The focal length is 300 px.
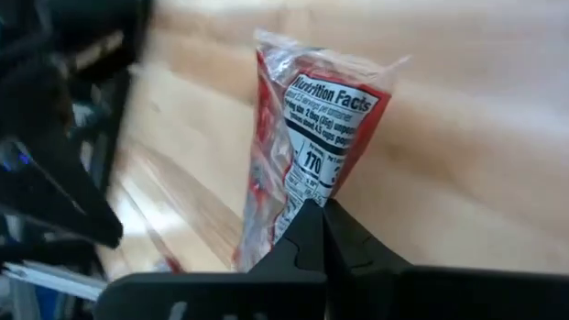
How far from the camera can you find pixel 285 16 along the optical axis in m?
0.26

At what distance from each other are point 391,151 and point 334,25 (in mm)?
108

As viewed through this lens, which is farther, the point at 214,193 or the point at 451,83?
the point at 214,193

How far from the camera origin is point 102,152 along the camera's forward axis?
1.633ft

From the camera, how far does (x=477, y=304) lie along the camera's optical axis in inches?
1.36

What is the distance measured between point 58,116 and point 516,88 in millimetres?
221

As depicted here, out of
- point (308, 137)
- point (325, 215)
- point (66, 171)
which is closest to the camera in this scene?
point (325, 215)

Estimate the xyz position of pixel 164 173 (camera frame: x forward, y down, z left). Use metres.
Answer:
(0.399, 0.019, 0.162)

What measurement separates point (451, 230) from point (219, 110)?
245 millimetres

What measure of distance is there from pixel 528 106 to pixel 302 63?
0.351 feet

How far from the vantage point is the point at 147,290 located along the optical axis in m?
0.03

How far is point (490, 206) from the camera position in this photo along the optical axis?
0.470 feet

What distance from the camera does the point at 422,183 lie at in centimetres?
16.7

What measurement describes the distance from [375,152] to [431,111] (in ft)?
0.13

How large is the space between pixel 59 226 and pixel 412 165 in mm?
193

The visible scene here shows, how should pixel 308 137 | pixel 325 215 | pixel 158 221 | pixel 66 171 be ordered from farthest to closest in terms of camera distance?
pixel 158 221
pixel 66 171
pixel 308 137
pixel 325 215

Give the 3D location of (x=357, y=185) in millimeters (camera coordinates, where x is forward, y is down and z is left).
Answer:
(196, 17, -48)

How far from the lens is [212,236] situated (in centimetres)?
30.2

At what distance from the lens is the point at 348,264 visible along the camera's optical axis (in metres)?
0.06

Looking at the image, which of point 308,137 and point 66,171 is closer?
point 308,137

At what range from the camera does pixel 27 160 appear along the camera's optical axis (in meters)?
0.13

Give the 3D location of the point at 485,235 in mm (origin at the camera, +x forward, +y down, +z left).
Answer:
(144, 37, -98)

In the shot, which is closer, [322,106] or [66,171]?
[322,106]
